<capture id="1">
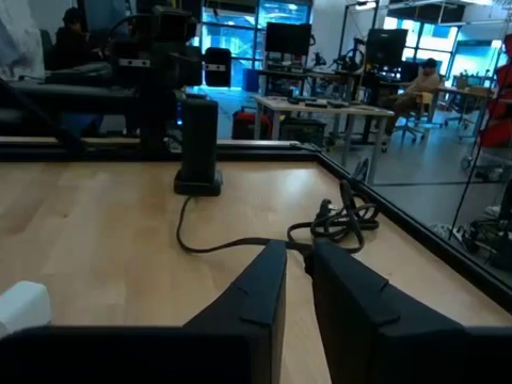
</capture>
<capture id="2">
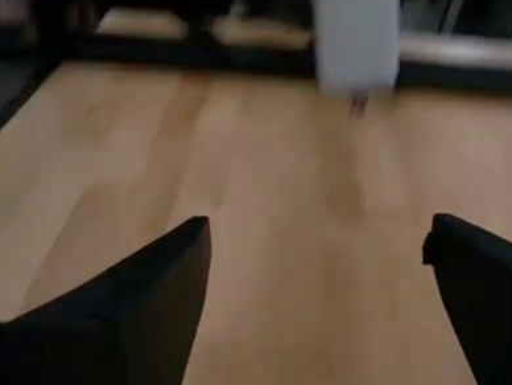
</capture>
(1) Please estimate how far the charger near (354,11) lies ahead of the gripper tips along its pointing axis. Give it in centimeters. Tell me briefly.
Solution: Looks like 5.5 centimeters.
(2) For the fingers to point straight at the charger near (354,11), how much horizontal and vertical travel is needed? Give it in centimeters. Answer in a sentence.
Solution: Adjust 1.5 centimeters right and 5.2 centimeters up.
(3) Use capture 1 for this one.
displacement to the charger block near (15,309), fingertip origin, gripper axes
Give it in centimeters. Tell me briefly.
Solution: 19.8 centimeters left, 11.6 centimeters down and 11.4 centimeters forward, gripper frame.
